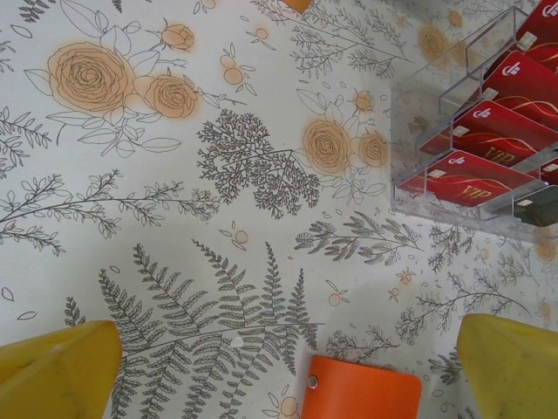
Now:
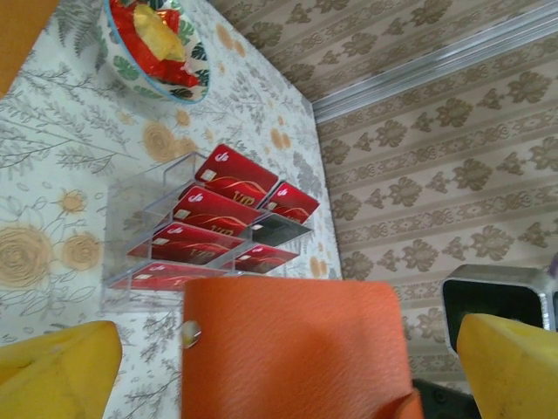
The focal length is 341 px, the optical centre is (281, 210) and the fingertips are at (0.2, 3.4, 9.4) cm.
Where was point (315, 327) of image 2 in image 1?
out of view
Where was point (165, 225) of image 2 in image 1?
[470, 106]
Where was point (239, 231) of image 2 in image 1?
[551, 128]
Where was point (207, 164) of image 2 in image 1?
[527, 24]
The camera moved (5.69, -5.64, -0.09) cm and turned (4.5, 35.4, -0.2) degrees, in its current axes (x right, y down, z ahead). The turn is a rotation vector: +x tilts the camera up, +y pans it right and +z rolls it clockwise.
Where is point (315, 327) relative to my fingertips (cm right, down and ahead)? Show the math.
Same point in image 1: out of view, so can't triangulate
Depth: about 9.7 cm
Right of the camera = (x - centre x) * depth / focal length = (315 - 281) * 9.7 / 341 = 1.0 cm
Down from the camera = (y - centre y) * depth / focal length = (327 - 210) * 9.7 / 341 = 3.3 cm
From the fingertips = (right, down, depth) - fingertips = (1.0, 3.3, 9.7) - (0.2, 3.4, 9.4) = (0.8, -0.1, 0.3) cm
Would closing now pinch that exact spot? yes
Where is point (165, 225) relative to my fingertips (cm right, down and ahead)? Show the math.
Same point in image 1: (470, 106)
Lens distortion: small
Without the rotation = (470, 106) rotated by (-4.5, -35.4, 0.2) degrees = (242, 146)
Disparity in y = 146 - 225 = -79 px
Pixels from centre = 146 - 210 = -64 px
Depth = (focal length * move down - pixels from centre * move ahead) / disparity = (341 * (-5.64) - (-64) * (-0.09)) / (-79) = (-1923.24 - 5.76) / (-79) = -1929 / (-79) = 24.4 cm
Right of the camera = (x - centre x) * depth / focal length = (165 - 281) * 24.4 / 341 = -8.3 cm
Down from the camera = (y - centre y) * depth / focal length = (225 - 210) * 24.4 / 341 = 1.1 cm
From the fingertips = (right, down, depth) - fingertips = (-8.3, 1.1, 24.4) - (0.2, 3.4, 9.4) = (-8.5, -2.3, 15.0) cm
Would closing now pinch that exact spot? no
